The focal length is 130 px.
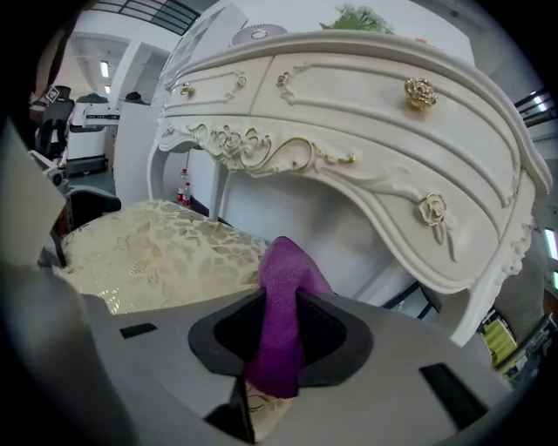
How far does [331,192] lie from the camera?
0.520 meters

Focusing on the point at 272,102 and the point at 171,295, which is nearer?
the point at 171,295

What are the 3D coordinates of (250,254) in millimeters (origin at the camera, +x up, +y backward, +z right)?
(-43, -178, -43)

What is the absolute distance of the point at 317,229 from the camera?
0.589 metres

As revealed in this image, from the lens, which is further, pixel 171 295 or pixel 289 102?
pixel 289 102

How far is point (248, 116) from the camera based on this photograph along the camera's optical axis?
16.2cm

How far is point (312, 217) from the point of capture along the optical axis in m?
0.585

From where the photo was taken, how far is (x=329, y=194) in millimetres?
528

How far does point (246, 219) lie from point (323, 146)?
0.694 meters

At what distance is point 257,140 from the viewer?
0.155 metres

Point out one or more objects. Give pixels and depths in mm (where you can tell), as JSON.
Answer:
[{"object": "cloth", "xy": [284, 288], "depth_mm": 97}, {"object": "seat", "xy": [148, 253]}]

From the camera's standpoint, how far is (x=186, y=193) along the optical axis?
0.959 m

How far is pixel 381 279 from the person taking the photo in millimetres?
424

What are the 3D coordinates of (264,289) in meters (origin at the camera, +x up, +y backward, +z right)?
(-0.053, -0.098, -0.013)

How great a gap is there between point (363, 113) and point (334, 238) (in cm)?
52.4

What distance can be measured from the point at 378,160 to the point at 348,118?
0.055 metres

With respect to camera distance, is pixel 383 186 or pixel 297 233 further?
pixel 297 233

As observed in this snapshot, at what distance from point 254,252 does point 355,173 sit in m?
0.160
